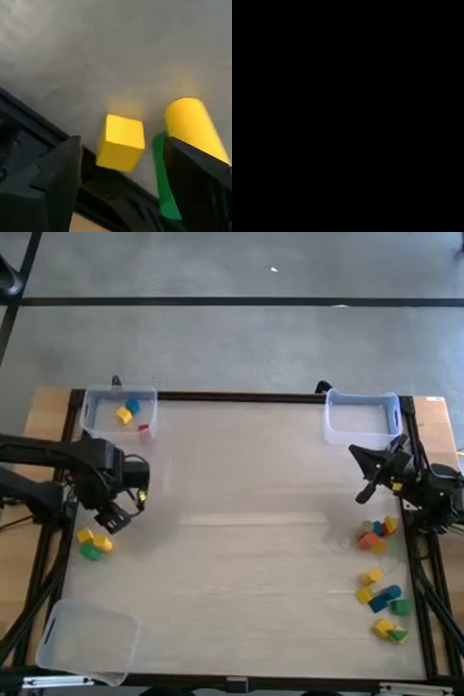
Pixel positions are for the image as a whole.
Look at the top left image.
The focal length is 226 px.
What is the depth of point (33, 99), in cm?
18.4
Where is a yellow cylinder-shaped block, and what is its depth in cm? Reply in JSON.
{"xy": [194, 126], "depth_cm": 14.8}
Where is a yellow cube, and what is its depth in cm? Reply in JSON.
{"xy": [122, 141], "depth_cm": 16.6}
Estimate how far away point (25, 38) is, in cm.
15.3
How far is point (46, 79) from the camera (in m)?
0.172
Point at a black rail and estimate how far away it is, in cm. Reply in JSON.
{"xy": [10, 113], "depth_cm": 17.5}
